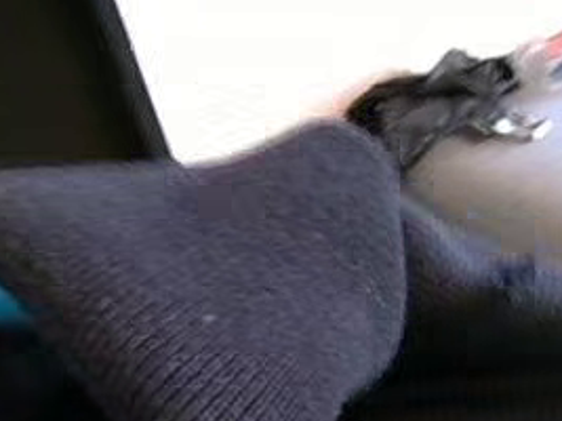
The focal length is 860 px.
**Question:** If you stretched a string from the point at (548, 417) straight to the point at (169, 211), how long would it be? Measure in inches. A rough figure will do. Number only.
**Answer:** 2

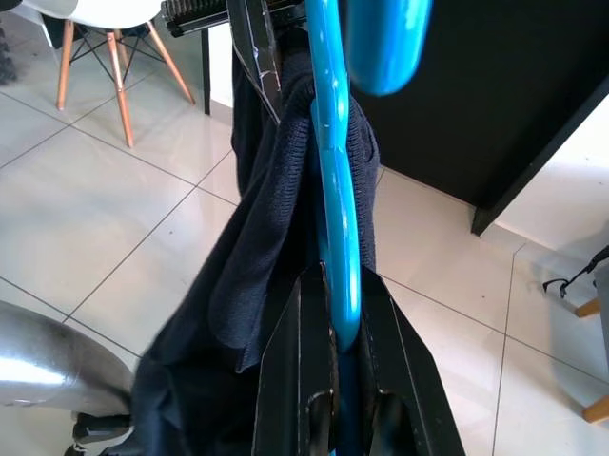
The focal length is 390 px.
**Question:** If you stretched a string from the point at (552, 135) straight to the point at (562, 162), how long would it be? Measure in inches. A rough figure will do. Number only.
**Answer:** 3

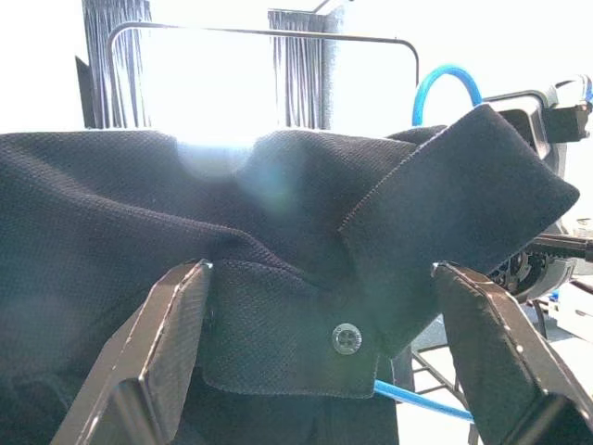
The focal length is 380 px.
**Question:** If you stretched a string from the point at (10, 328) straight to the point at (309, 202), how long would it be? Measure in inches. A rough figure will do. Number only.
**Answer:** 4

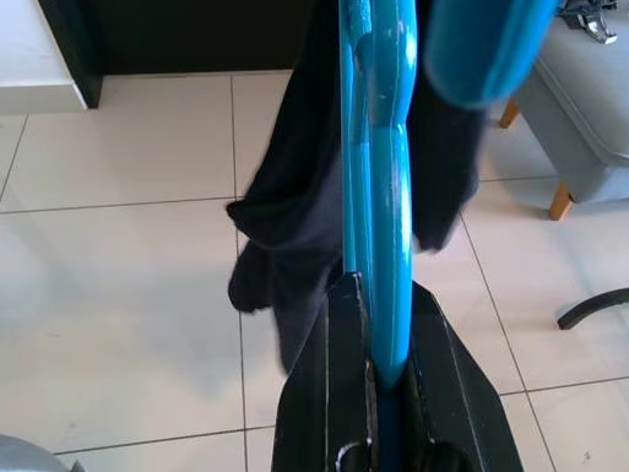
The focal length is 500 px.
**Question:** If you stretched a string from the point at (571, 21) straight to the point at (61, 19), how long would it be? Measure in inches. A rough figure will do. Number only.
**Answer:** 44

